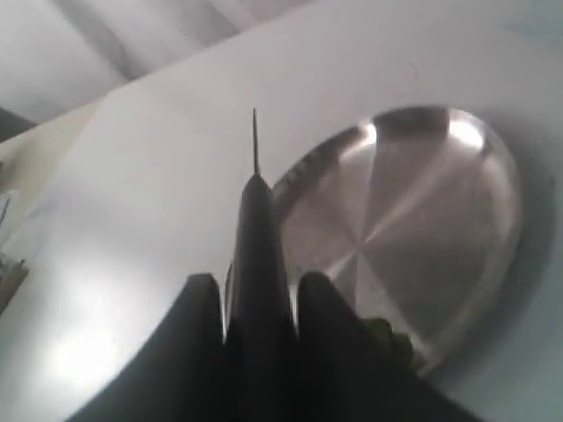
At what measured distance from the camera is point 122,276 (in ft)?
2.175

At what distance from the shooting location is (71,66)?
1417mm

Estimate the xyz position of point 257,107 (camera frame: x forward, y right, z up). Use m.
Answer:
(0.701, -0.029, 0.126)

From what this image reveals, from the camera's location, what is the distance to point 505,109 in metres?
0.440

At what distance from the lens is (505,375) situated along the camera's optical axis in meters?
0.327

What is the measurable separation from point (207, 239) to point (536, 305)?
33.6 cm

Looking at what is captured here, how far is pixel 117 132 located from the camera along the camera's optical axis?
987mm

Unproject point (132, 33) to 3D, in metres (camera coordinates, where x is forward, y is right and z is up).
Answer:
(1.159, -0.305, 0.365)

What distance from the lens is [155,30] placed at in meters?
1.114

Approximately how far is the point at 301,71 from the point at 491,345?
0.434m

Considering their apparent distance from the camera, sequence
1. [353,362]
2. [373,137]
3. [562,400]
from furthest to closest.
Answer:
[373,137] > [562,400] > [353,362]

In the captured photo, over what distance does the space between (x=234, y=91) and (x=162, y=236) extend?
0.777 feet

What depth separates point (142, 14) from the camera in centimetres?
108.5

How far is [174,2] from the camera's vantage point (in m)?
1.013

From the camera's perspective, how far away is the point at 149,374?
3.05 inches

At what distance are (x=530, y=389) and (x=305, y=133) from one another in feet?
1.130

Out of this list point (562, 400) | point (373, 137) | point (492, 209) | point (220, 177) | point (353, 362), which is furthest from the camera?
point (220, 177)

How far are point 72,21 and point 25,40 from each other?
0.258 metres

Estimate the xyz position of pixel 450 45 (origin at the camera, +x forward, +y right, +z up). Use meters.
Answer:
(0.530, 0.152, 0.150)

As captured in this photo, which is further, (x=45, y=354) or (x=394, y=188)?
(x=45, y=354)

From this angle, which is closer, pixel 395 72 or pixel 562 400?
pixel 562 400

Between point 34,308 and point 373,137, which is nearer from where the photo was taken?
point 373,137

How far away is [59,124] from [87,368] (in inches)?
32.88
